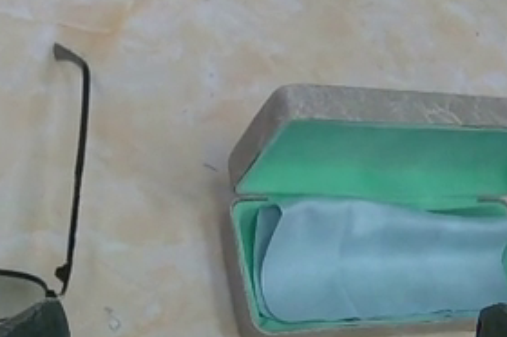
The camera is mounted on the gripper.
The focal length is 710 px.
### dist the case at column 422, row 149 to the light blue cloth at column 334, row 258? Answer in a sentence.
The distance from the case at column 422, row 149 to the light blue cloth at column 334, row 258 is 6.4 centimetres.

### What width must the gripper clear to close on the light blue cloth at column 334, row 258? Answer in a sentence.
The physical width of the light blue cloth at column 334, row 258 comes out to 5.3 centimetres.

### What's the z-distance of the light blue cloth at column 334, row 258 from the camera? Answer in a sentence.
The light blue cloth at column 334, row 258 sits 32.8 centimetres from the camera.

